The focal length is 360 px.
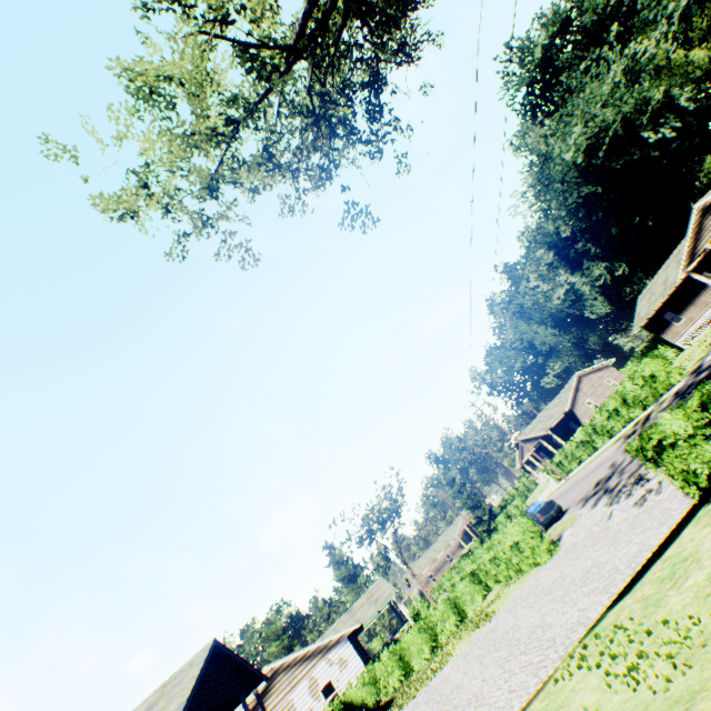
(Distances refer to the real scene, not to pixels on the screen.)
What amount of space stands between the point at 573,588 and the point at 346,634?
20460mm

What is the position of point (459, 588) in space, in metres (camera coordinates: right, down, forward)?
(7.00, 15.69, 23.97)

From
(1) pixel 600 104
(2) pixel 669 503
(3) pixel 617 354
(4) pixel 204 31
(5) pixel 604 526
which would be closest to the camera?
(4) pixel 204 31

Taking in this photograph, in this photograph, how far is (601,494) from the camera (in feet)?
59.6

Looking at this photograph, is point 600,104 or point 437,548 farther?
point 437,548

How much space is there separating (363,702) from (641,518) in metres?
19.6

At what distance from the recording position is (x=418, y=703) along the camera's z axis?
12867mm

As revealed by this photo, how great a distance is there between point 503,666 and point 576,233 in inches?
2276

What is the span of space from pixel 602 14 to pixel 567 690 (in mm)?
63286

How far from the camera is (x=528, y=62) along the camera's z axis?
4966 cm

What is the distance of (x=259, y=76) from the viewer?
9430mm

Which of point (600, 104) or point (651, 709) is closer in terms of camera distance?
point (651, 709)

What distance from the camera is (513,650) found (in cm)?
981

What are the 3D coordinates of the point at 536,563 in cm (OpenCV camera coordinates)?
(944, 1089, 1859)

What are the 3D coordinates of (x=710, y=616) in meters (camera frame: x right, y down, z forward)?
(5.29, 3.88, 5.30)

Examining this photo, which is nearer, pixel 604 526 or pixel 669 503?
pixel 669 503

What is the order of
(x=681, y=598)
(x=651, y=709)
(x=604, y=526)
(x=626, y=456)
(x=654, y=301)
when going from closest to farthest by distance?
(x=651, y=709) < (x=681, y=598) < (x=604, y=526) < (x=626, y=456) < (x=654, y=301)

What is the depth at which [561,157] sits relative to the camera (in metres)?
43.4

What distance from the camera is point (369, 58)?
505 inches

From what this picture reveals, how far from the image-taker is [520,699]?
7.06m

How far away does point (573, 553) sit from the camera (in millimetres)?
13992

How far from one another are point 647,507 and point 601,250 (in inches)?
1936

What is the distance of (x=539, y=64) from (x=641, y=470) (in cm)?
5765
